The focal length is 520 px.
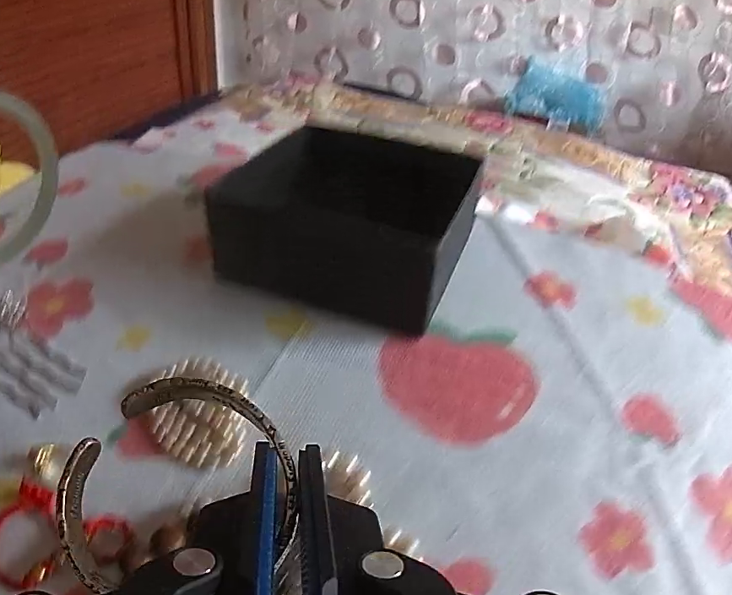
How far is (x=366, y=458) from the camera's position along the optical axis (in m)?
0.208

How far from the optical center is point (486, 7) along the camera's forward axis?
1797 millimetres

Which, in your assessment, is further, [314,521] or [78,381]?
[78,381]

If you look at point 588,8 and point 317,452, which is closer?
point 317,452

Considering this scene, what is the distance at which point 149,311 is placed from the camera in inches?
10.64

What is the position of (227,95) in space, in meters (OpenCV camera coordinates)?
(-0.363, -0.559, 1.318)

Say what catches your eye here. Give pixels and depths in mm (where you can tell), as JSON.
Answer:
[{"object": "silver cuff bracelet", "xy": [197, 393]}, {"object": "open black box", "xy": [345, 224], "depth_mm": 241}, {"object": "red cord bracelet", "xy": [12, 537]}]

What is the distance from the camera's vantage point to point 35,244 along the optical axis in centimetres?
32.0

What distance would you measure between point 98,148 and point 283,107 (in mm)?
900

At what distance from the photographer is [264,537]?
83mm

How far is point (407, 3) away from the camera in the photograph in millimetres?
1875

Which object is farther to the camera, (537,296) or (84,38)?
(84,38)

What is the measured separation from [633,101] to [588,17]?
37.1 cm

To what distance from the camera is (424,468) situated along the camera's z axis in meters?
0.206

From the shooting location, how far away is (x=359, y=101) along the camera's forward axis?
4.624ft

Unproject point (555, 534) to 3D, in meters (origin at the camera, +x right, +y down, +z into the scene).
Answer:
(0.079, 0.092, 0.183)

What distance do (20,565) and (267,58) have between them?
2389mm

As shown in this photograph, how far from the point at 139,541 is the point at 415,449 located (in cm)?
11.8
